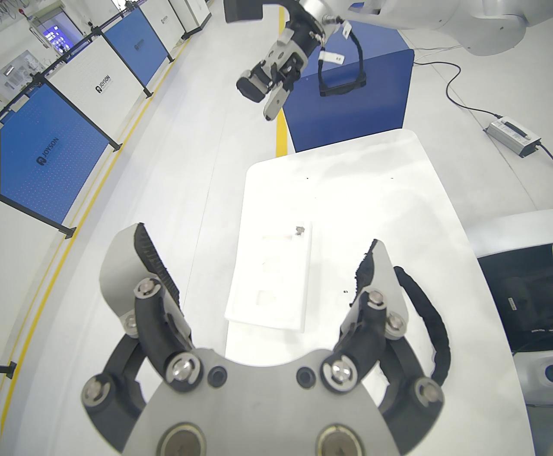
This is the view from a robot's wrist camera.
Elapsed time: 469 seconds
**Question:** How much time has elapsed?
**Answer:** 469 seconds

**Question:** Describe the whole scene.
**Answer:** A two-fingered gripper points toward a white table with a flat white box-like object on it. Another robot arm reaches in from the top, in front of a blue box-shaped object. Blue and white barrier panels stand on the left along a yellow floor line.

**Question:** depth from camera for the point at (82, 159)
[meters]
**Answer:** 2.53

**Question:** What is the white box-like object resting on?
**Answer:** It is resting on a white table.

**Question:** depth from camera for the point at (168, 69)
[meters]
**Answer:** 4.15

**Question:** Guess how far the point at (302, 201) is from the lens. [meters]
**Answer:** 0.67

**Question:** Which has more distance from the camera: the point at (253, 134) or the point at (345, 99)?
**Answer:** point at (253, 134)

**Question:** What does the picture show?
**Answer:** It shows a robot gripper over a white table, with a second robot arm nearby in a bright indoor workspace.

